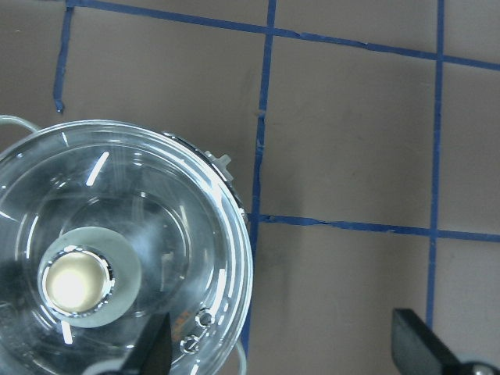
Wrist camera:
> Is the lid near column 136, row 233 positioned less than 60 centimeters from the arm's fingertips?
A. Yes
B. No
A
